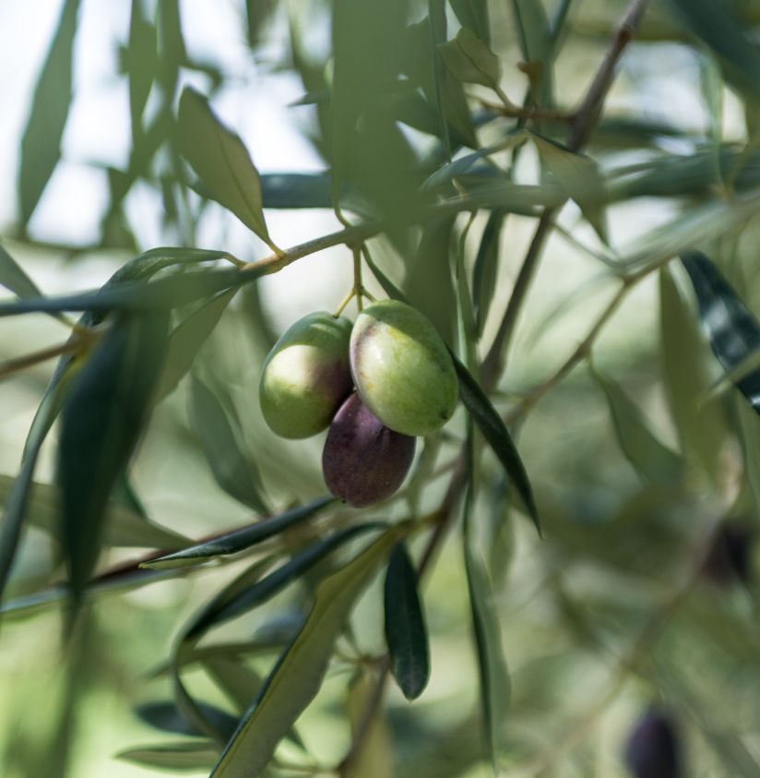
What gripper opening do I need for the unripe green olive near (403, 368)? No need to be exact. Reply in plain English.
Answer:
The unripe green olive near (403, 368) measures 15mm across.
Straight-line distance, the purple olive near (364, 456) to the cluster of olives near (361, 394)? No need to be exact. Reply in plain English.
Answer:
As the crow flies, the purple olive near (364, 456) to the cluster of olives near (361, 394) is 14mm.
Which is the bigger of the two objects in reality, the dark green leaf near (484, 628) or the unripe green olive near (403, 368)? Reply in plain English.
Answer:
Regardless of how they appear in the image, the bigger of the dark green leaf near (484, 628) and the unripe green olive near (403, 368) is the dark green leaf.
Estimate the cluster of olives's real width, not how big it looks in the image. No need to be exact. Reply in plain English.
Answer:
The span of the cluster of olives from edge to edge is 31mm.
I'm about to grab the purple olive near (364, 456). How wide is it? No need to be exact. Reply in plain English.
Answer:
The span of the purple olive near (364, 456) from edge to edge is 15mm.
